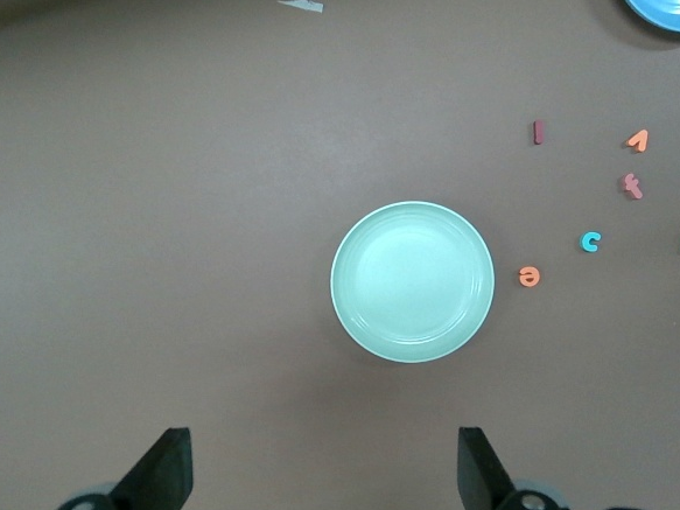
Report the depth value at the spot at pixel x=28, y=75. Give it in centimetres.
~56 cm
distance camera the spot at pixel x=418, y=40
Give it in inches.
~21 in
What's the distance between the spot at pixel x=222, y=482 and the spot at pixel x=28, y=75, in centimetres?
~57 cm
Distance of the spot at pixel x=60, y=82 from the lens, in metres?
~0.56 m
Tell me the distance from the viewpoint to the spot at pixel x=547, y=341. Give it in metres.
~0.57 m
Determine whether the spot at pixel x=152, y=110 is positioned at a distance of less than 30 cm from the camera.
no
